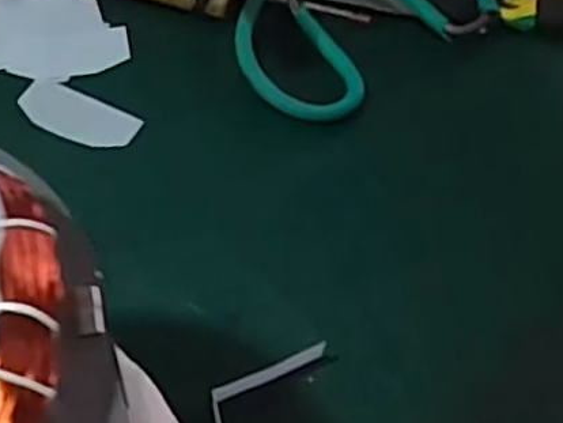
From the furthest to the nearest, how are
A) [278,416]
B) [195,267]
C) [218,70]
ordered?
[218,70]
[195,267]
[278,416]

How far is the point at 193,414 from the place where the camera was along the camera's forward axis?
340 millimetres

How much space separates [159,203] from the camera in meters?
0.415

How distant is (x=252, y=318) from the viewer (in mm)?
378

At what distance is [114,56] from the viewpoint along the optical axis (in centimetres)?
47.3

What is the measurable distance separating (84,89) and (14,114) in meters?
0.043

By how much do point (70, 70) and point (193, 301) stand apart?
0.553 feet

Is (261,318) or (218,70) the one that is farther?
(218,70)

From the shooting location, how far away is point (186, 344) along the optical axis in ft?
1.192

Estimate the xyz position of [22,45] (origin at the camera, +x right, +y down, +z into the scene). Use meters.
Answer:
(-0.151, -0.096, 0.474)

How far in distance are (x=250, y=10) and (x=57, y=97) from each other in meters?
0.119

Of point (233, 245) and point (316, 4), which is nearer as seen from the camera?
point (233, 245)

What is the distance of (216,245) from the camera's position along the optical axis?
40.1cm

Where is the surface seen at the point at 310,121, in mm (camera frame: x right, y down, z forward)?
(14, -46, 442)

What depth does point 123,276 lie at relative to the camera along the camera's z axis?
0.385 m

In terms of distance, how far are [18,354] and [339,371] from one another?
0.681 feet

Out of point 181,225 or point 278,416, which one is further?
point 181,225

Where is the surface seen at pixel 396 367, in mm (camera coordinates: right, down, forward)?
(52, 71, 375)

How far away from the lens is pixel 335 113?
0.446 metres

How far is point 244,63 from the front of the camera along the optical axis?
1.513ft

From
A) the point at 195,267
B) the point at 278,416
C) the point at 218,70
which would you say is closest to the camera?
the point at 278,416

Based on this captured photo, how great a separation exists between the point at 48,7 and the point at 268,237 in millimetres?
210

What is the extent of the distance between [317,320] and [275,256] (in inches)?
1.56
